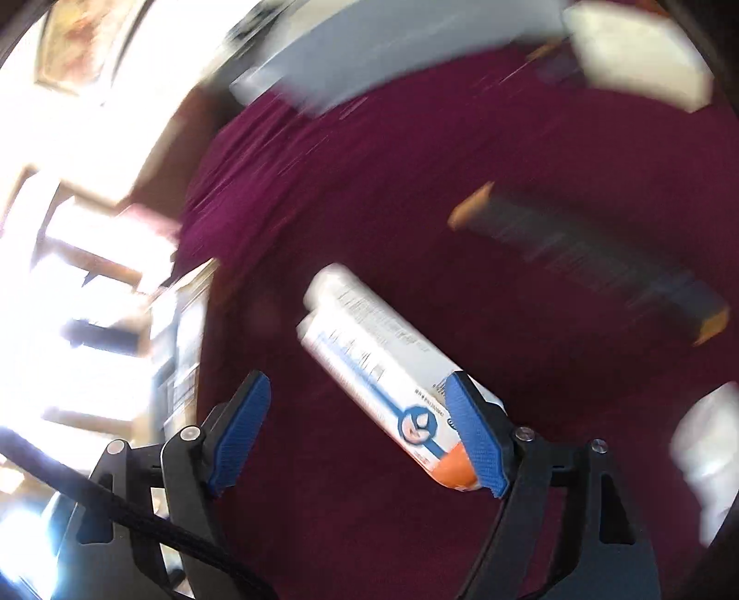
<question>Please determine how far apart pixel x=393, y=234 and the black marker located at x=587, y=263 are. Report lengths in millimeters. Number only.</question>
<answer>110</answer>
<question>Can you tell how far the black marker located at x=587, y=263 is from the camera (millimeters)? Number only.</question>
<answer>94</answer>
<question>Work out how far pixel x=393, y=234 is from the camera's viewpoint. Report lengths in millimeters. Number only.</question>
<answer>166</answer>
<question>Which object lies further away from the lens, pixel x=183, y=512 or pixel x=179, y=139?</question>
<answer>pixel x=179, y=139</answer>
<question>From where this photo was taken, how far away is pixel x=439, y=395 (millimeters)? Number only.</question>
<answer>112</answer>
